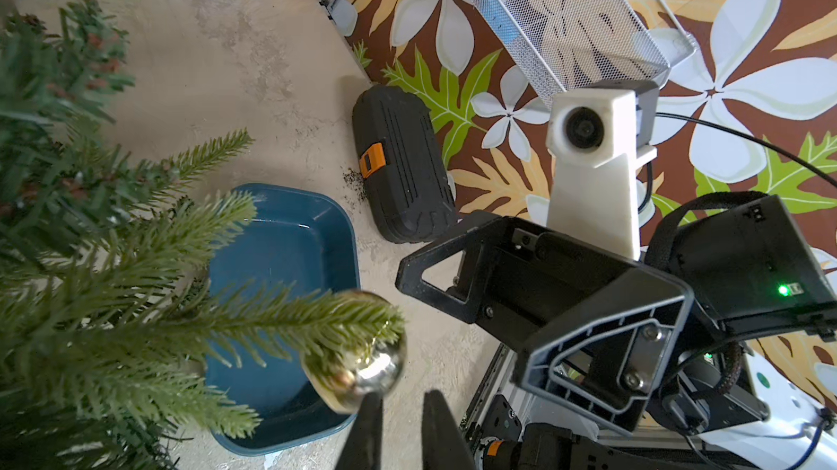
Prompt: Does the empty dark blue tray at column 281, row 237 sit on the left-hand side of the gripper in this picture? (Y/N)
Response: Y.

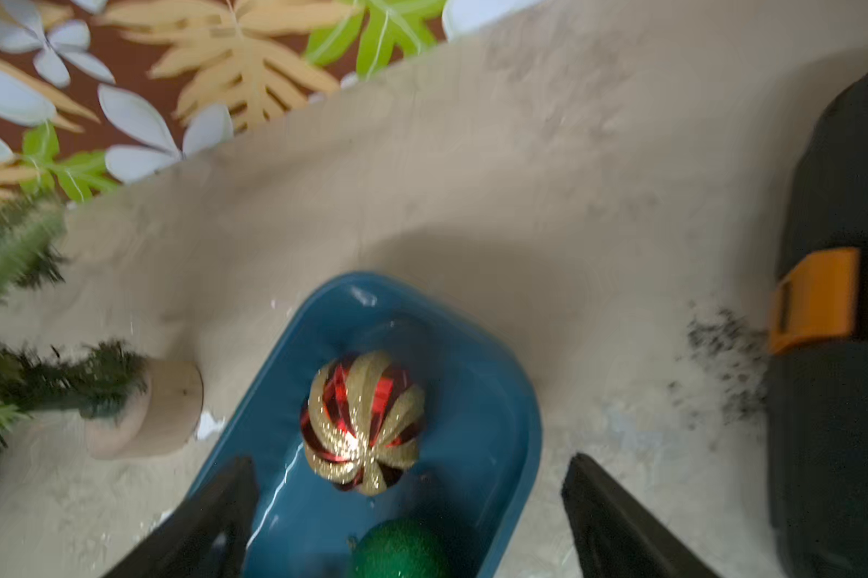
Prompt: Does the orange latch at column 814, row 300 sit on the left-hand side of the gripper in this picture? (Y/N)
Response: N.

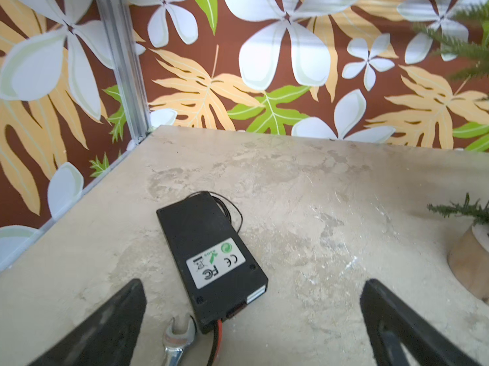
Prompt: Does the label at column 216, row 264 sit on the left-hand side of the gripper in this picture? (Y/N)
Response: Y.

